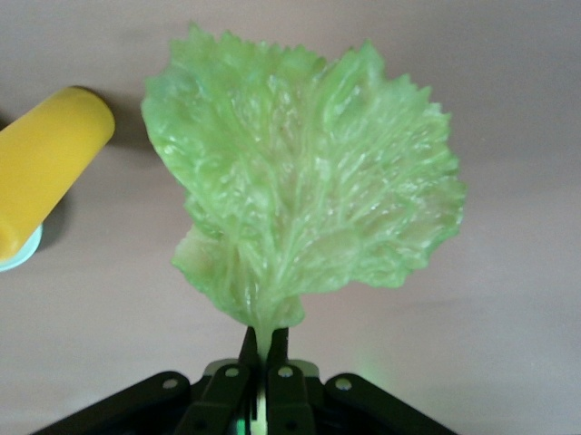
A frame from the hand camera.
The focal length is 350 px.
<question>Can you tell how far the lettuce near [303, 181] is from the camera? Reply in plain English.</question>
<answer>Approximately 12.8 cm.</answer>
<question>What distance separates pixel [250, 171] from the camera? Reply in plain English.</question>
<answer>Roughly 12.9 cm.</answer>
<question>delta depth pixel [456, 359] vs pixel [496, 151]? Reply in plain English.</question>
<answer>That's about 16.5 cm.</answer>
<question>Report the depth value at pixel [57, 282]. Reply in plain English.</question>
<answer>Estimated at 50.0 cm.</answer>
<question>If you measured straight from the lettuce near [303, 181] to pixel [218, 120] with a ruler, what would you get? Reply in plain English.</question>
<answer>Estimated: 3.9 cm.</answer>
<question>Estimate depth: pixel [218, 120]. Reply in plain English.</question>
<answer>That's 13.0 cm.</answer>
<question>How far from the camera would you say pixel [331, 81] is? Reply in plain English.</question>
<answer>Roughly 13.0 cm.</answer>
<question>From the camera, how far is pixel [304, 144]? Reply in plain English.</question>
<answer>12.8 cm, roughly.</answer>
